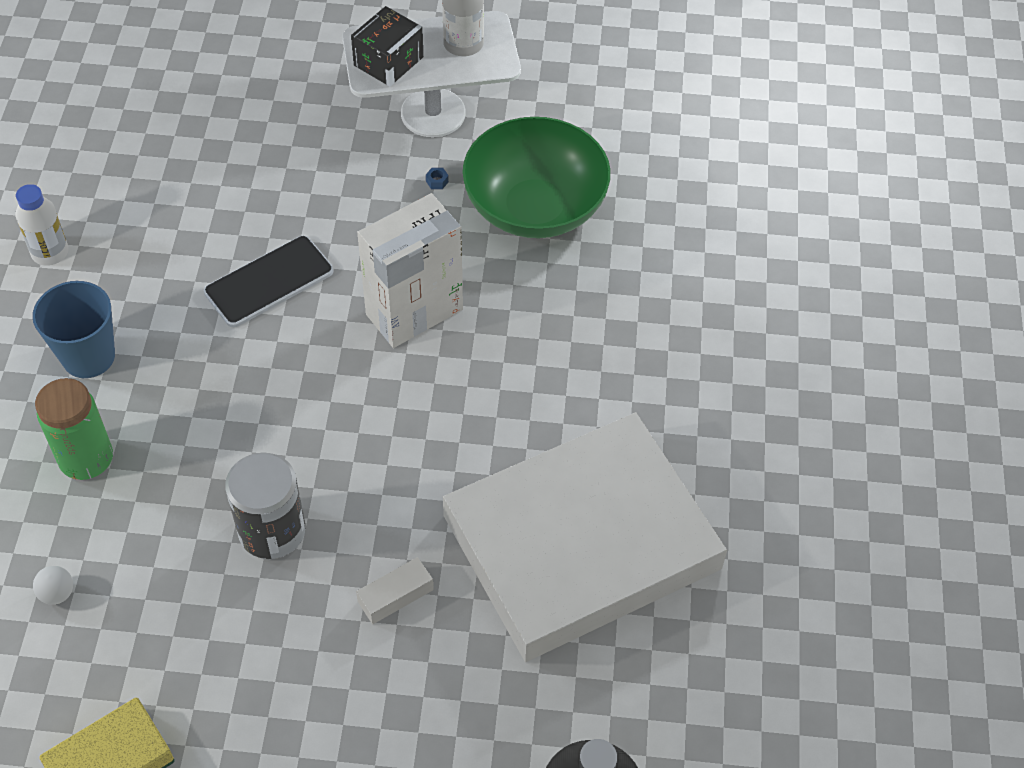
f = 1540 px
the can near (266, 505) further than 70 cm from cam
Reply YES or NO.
YES
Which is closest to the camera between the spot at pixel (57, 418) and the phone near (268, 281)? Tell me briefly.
I'd say the spot at pixel (57, 418).
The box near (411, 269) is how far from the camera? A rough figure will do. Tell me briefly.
About 174 cm.
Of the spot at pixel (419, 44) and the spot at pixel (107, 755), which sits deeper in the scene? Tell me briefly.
The spot at pixel (419, 44), it's more distant.
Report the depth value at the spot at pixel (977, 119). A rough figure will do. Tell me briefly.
The spot at pixel (977, 119) sits about 207 cm away.
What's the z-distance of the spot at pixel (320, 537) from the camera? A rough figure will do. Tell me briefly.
Roughly 170 cm from the viewpoint.
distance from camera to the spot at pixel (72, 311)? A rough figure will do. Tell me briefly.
About 181 cm from the camera.
